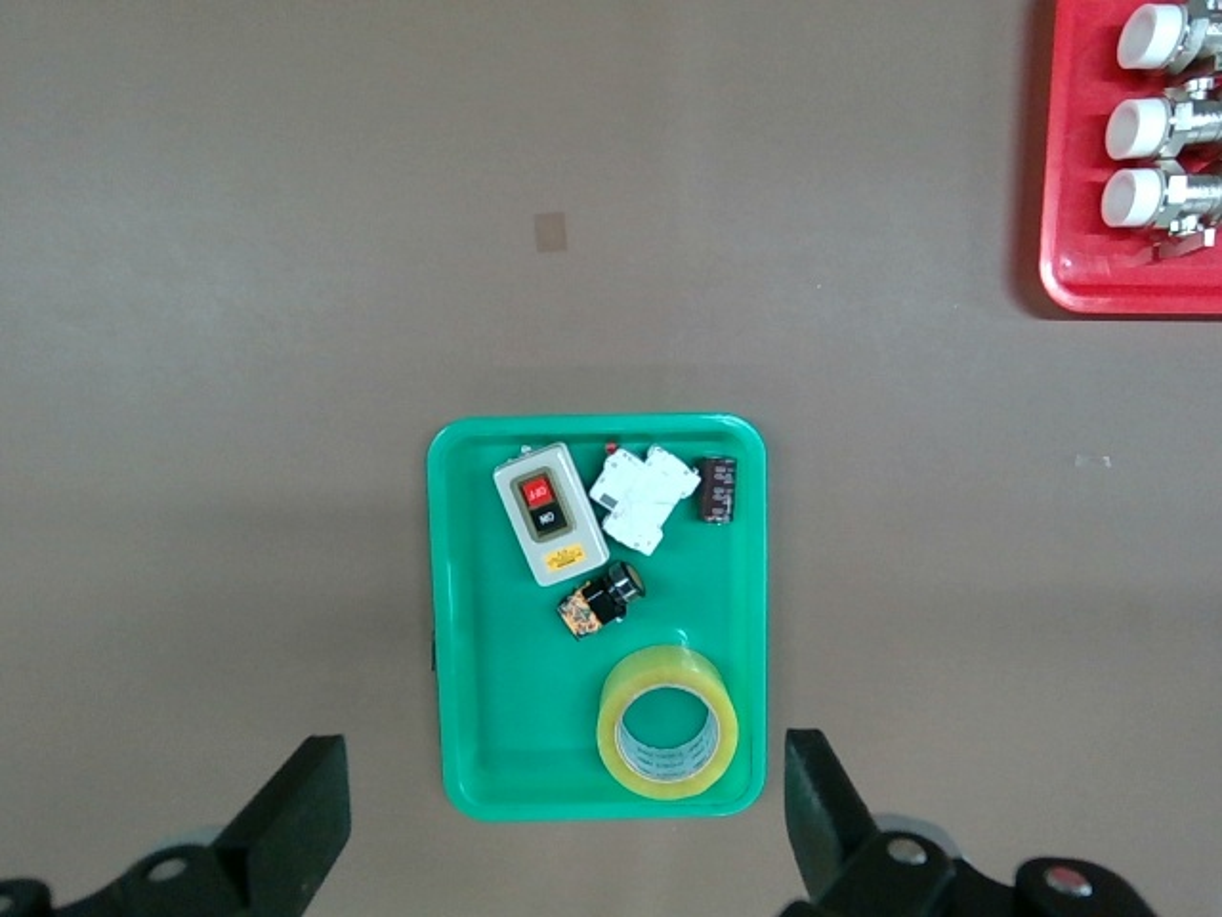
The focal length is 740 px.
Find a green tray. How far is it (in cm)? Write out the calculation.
Location: (520, 686)
Edges: (596, 417), (603, 818)
Apparent size = √((603 − 596)² + (818 − 417)²) = 401 px
Real size ≈ 33.3 cm
Depth = focal length × real size ÷ apparent size = 740 × 33.3 ÷ 401 = 61.5 cm
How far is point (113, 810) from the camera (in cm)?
64.0
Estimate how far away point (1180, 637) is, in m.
0.618
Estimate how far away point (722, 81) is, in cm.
56.3
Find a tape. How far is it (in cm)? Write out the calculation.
Location: (680, 772)
Edges: (668, 646), (668, 799)
Apparent size = 799 − 646 = 153 px
Real size ≈ 11.9 cm
Depth = focal length × real size ÷ apparent size = 740 × 11.9 ÷ 153 = 57.6 cm
